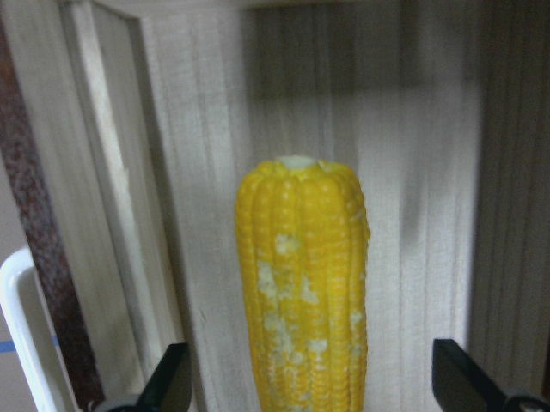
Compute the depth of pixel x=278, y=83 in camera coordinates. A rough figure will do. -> 16 centimetres.
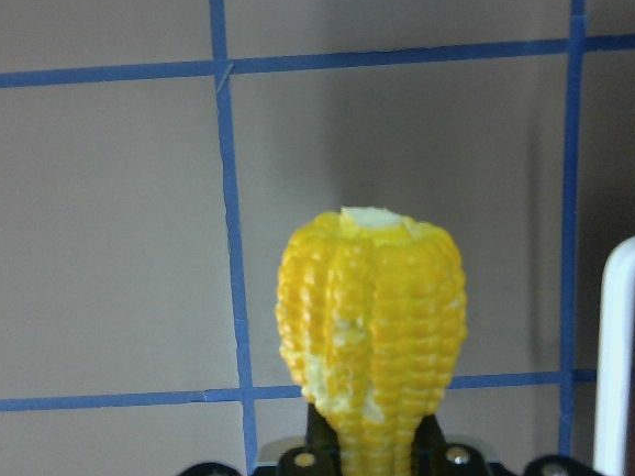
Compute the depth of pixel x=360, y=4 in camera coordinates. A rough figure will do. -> 34 centimetres.
